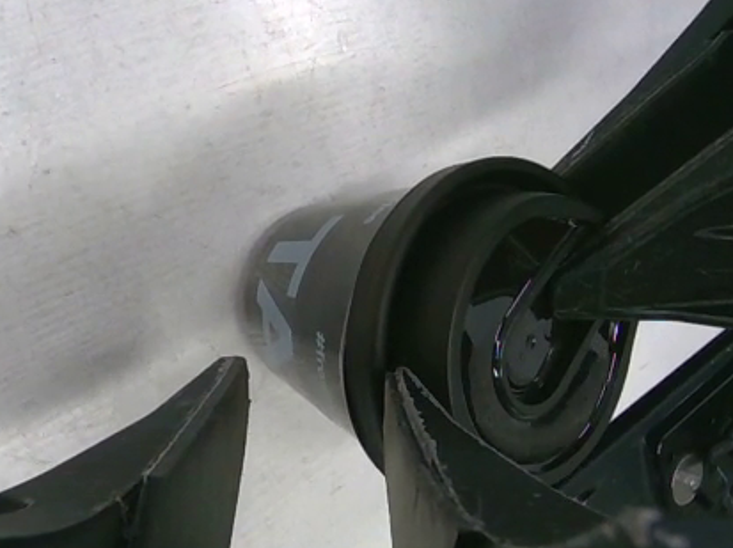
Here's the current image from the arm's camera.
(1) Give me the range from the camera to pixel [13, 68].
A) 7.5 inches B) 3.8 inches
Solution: A)
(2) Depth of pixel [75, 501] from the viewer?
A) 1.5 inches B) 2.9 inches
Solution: B)
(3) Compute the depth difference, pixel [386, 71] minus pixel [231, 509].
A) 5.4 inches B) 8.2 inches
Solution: A)
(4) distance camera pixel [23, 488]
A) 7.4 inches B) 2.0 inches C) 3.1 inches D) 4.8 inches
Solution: C)
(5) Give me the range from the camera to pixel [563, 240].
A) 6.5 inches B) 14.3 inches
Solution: A)
